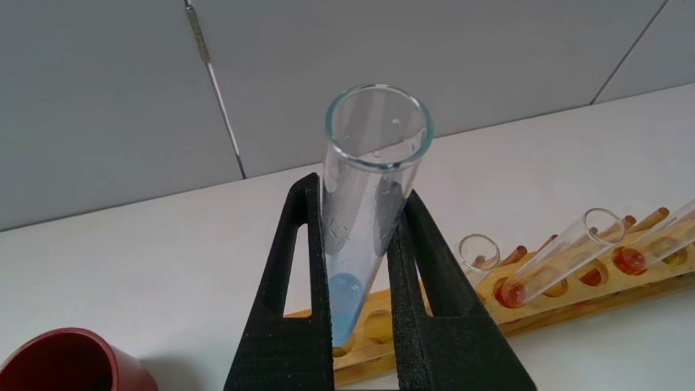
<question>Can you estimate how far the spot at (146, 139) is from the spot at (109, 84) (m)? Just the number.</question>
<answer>0.065</answer>
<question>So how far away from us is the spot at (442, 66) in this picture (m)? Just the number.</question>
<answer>0.389</answer>
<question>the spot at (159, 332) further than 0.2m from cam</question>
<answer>yep</answer>
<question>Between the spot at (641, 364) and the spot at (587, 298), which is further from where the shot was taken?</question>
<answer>spot at (641, 364)</answer>
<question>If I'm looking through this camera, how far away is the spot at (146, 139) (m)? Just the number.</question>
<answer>0.355</answer>
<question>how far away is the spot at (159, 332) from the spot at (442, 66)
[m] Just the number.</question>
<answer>0.348</answer>
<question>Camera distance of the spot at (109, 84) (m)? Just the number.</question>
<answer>0.300</answer>
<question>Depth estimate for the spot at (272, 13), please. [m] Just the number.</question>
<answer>0.295</answer>
